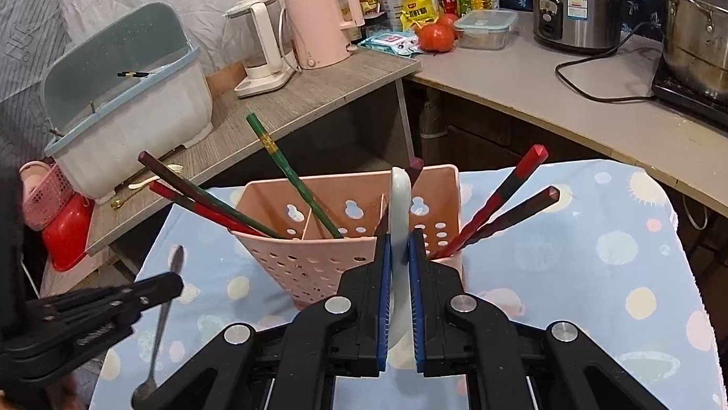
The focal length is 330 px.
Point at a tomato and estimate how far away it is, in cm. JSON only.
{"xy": [438, 36], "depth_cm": 77.7}
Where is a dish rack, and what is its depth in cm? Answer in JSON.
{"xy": [306, 264], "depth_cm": 24.2}
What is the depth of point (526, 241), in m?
0.336
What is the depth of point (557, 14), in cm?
64.4
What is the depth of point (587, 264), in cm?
28.7
